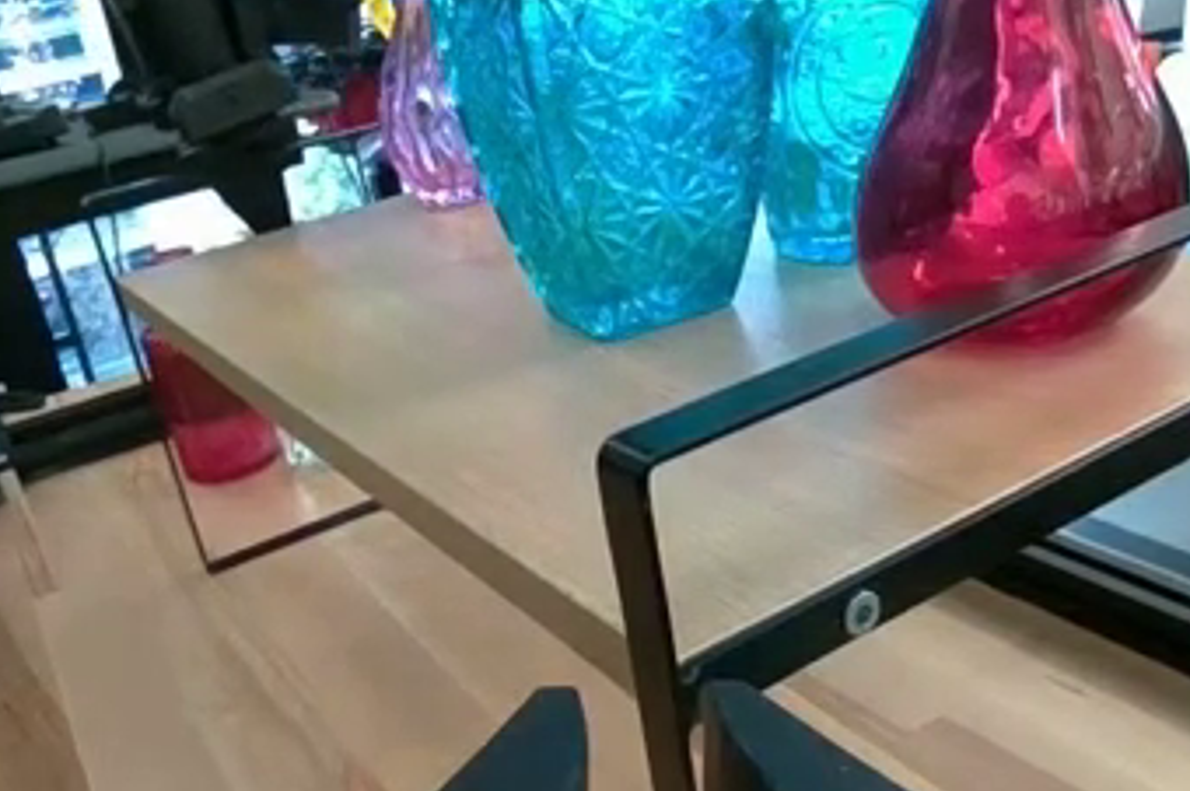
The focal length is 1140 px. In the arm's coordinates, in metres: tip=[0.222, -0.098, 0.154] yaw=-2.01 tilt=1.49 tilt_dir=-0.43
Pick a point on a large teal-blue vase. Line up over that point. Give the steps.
Large teal-blue vase: at (603, 26)
Spot straight below the gripper: below the picture
Offset right in the picture ≈ 0.014 m
Offset up in the picture ≈ 0.190 m
Picture right, in the arm's axes = (cos(yaw), sin(yaw)) = (cos(-2.01), sin(-2.01)) = (-0.425, -0.905)
Picture up, in the arm's axes = (-sin(yaw), cos(yaw)) = (0.905, -0.425)
Move = offset right × picture right + offset up × picture up = 0.014 × (-0.425, -0.905) + 0.190 × (0.905, -0.425) = (0.166, -0.093) m
Goal = tip + move = (0.222, -0.098) + (0.166, -0.093) = (0.388, -0.191) m
Length of the move = √(0.166² + (-0.093)²) = 0.190 m
Already lined up (within 0.02 m)? 0.190 ≥ 0.02, so no
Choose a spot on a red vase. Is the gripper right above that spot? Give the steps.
Red vase: at (1030, 155)
Spot straight below the gripper: below the picture
Offset right in the picture ≈ 0.093 m
Offset up in the picture ≈ 0.148 m
Picture right, in the arm's axes = (cos(yaw), sin(yaw)) = (cos(-2.01), sin(-2.01)) = (-0.425, -0.905)
Picture up, in the arm's axes = (-sin(yaw), cos(yaw)) = (0.905, -0.425)
Move = offset right × picture right + offset up × picture up = 0.093 × (-0.425, -0.905) + 0.148 × (0.905, -0.425) = (0.094, -0.147) m
Goal = tip + move = (0.222, -0.098) + (0.094, -0.147) = (0.316, -0.245) m
Length of the move = √(0.094² + (-0.147)²) = 0.174 m
Lined up (within 0.02 m)? 0.174 ≥ 0.02, so no
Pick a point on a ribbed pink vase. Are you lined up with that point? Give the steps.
Ribbed pink vase: at (425, 138)
Spot straight below the gripper: below the picture
Offset right in the picture ≈ -0.054 m
Offset up in the picture ≈ 0.409 m
Picture right, in the arm's axes = (cos(yaw), sin(yaw)) = (cos(-2.01), sin(-2.01)) = (-0.425, -0.905)
Picture up, in the arm's axes = (-sin(yaw), cos(yaw)) = (0.905, -0.425)
Move = offset right × picture right + offset up × picture up = -0.054 × (-0.425, -0.905) + 0.409 × (0.905, -0.425) = (0.393, -0.125) m
Goal = tip + move = (0.222, -0.098) + (0.393, -0.125) = (0.615, -0.223) m
Length of the move = √(0.393² + (-0.125)²) = 0.412 m
Lined up (within 0.02 m)? 0.412 ≥ 0.02, so no
